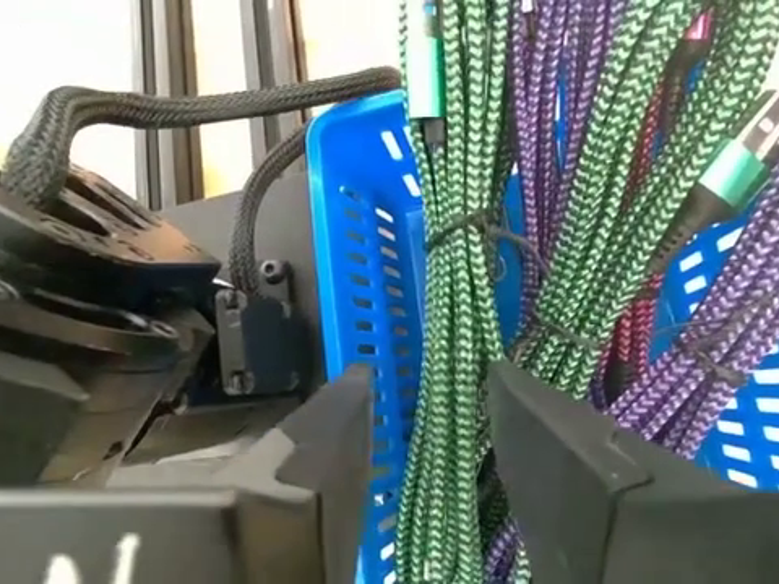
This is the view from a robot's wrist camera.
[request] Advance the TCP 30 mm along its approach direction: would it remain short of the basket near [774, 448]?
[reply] No.
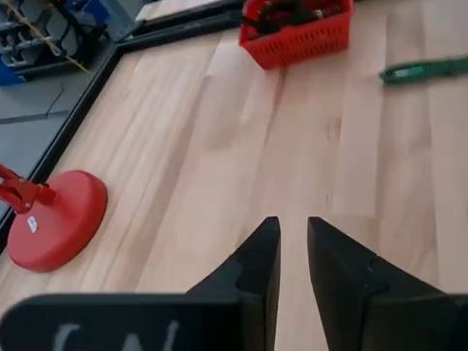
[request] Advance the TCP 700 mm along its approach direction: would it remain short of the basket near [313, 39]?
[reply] No.
